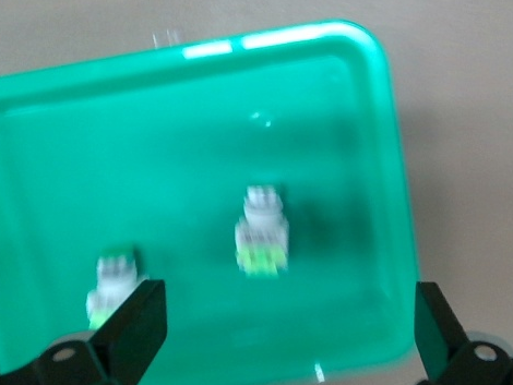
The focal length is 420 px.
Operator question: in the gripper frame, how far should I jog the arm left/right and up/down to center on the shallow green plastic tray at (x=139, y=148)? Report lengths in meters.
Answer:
0.128 m left, 0.035 m up
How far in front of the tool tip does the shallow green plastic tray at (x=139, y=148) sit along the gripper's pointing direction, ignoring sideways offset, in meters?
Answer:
0.163 m
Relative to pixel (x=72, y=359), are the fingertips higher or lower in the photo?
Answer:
higher
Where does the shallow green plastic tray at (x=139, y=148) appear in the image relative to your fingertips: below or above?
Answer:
above
